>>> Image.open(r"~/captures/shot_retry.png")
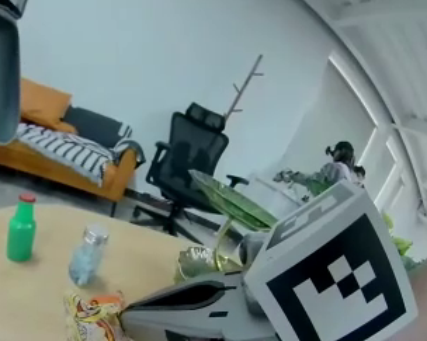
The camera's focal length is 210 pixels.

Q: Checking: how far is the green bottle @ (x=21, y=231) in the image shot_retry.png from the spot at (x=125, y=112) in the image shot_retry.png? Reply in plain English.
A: distance from the green bottle @ (x=21, y=231) in the image shot_retry.png to the spot at (x=125, y=112) in the image shot_retry.png is roughly 191 centimeters
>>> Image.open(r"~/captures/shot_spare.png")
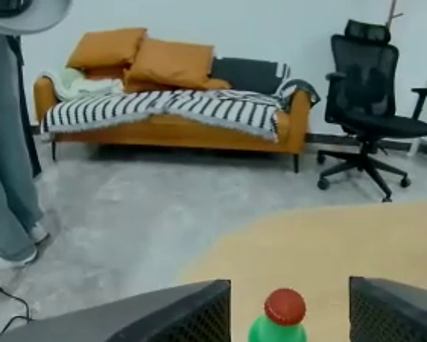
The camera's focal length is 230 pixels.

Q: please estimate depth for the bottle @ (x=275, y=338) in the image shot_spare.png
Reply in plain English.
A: From where the picture was taken, the bottle @ (x=275, y=338) in the image shot_spare.png is about 10 centimeters away.
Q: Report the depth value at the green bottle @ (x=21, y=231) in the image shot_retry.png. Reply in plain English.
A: From the lens, the green bottle @ (x=21, y=231) in the image shot_retry.png is about 17 centimeters away.
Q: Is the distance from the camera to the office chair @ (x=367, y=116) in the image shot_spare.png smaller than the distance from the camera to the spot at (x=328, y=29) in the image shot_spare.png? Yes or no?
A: Yes.
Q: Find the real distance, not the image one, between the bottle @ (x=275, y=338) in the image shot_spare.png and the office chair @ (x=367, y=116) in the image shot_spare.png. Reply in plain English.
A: Measured in 3D, the distance from the bottle @ (x=275, y=338) in the image shot_spare.png to the office chair @ (x=367, y=116) in the image shot_spare.png is 120 centimeters.
